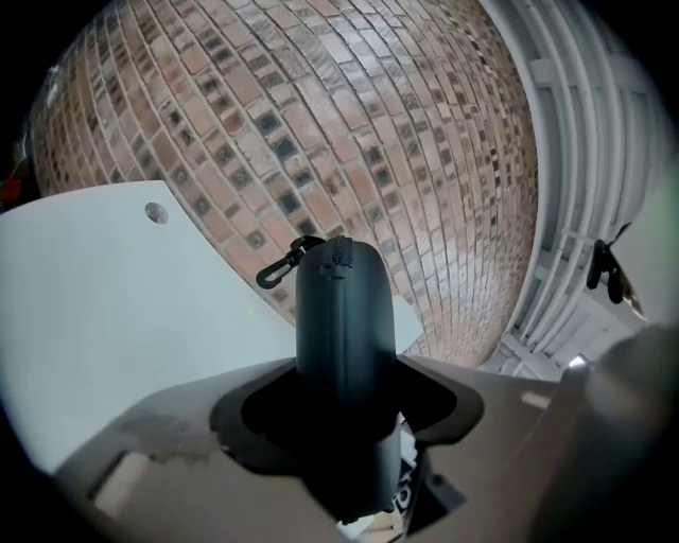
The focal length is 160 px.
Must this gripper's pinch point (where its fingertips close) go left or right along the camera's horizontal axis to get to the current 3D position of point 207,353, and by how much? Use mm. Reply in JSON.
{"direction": "left", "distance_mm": 239}

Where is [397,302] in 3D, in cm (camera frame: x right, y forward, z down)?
(15.6, 45.5, 8.0)

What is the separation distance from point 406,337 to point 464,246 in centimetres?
46.6

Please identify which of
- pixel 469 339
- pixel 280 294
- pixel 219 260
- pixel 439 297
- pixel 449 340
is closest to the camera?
pixel 219 260

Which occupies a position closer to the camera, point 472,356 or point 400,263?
point 400,263

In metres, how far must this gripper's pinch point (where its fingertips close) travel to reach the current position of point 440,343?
1.09

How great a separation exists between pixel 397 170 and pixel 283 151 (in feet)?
0.97

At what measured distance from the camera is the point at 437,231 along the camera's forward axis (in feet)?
1.66

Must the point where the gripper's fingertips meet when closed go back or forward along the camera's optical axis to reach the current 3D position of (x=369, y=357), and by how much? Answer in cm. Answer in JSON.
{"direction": "back", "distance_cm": 2.5}

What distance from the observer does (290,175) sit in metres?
0.33

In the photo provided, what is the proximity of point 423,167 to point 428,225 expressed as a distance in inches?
7.32

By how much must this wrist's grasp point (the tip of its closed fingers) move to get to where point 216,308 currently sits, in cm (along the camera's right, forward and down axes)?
(-27.2, 16.8, 1.4)

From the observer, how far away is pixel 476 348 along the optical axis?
4.307 feet

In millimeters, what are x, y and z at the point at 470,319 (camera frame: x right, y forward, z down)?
(857, 903, 299)

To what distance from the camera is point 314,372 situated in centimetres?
8.2

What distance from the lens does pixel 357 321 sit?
0.09 m

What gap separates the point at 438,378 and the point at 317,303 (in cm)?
7.7

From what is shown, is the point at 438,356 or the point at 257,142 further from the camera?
the point at 438,356

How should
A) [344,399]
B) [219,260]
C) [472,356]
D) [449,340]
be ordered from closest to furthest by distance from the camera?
[344,399] → [219,260] → [449,340] → [472,356]

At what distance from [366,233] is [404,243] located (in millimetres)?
140

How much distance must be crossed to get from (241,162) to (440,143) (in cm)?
55.6

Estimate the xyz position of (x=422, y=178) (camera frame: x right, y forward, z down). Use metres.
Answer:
(0.234, 0.407, -0.291)

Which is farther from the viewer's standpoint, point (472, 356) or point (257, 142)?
point (472, 356)

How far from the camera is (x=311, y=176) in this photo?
1.128 feet

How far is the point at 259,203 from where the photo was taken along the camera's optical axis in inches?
13.42

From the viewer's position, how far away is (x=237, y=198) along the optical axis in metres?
0.32

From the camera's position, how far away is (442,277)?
2.039 feet
